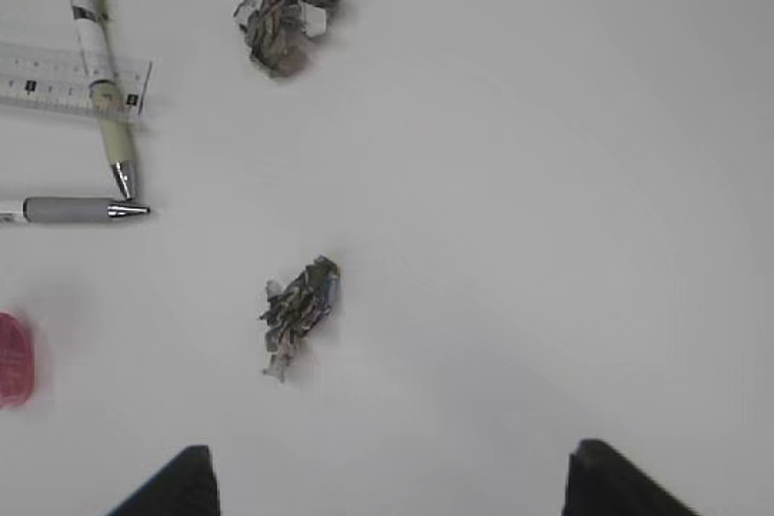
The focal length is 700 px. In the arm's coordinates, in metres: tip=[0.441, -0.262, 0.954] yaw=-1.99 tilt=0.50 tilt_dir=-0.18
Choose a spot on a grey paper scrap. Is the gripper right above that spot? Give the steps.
Grey paper scrap: at (299, 306)
Spot straight below the gripper: (435, 399)
Error right in the image ≈ -0.056 m
Error up in the image ≈ 0.040 m
Image right, in the arm's axes = (cos(yaw), sin(yaw)) = (cos(-1.99), sin(-1.99)) = (-0.407, -0.913)
Image up, in the arm's axes = (-sin(yaw), cos(yaw)) = (0.913, -0.407)
Move = error right × image right + error up × image up = -0.056 × (-0.407, -0.913) + 0.040 × (0.913, -0.407) = (0.059, 0.035) m
New position = tip + move = (0.441, -0.262) + (0.059, 0.035) = (0.500, -0.227) m
Length of the move = √(0.059² + 0.035²) = 0.069 m
Lined up (within 0.02 m)? 0.069 ≥ 0.02, so no
